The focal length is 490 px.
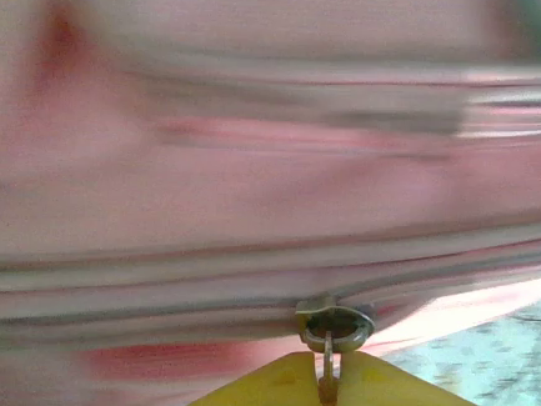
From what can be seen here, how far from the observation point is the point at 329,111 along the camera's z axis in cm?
13.3

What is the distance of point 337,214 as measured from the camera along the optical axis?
0.432 ft

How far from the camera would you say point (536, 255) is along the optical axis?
140mm

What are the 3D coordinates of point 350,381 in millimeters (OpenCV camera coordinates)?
(13, 29, 77)

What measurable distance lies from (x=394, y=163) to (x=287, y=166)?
3.0cm

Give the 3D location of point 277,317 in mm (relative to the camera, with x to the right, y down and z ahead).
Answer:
(2, 31, 133)

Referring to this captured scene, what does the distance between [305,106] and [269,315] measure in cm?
5.7

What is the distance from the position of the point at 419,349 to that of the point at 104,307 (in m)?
0.134

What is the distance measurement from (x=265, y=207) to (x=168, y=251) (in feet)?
0.090

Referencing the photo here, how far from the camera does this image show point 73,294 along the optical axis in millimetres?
131

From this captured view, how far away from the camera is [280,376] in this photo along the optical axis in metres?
0.081

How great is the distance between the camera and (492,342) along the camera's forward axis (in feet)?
0.699

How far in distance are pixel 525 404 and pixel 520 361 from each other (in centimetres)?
1.8

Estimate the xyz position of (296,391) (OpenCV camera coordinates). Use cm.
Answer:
(0.4, 2.9, 7.6)

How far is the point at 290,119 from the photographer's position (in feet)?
0.436

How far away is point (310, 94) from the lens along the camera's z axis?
0.132 metres

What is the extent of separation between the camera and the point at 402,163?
0.136m
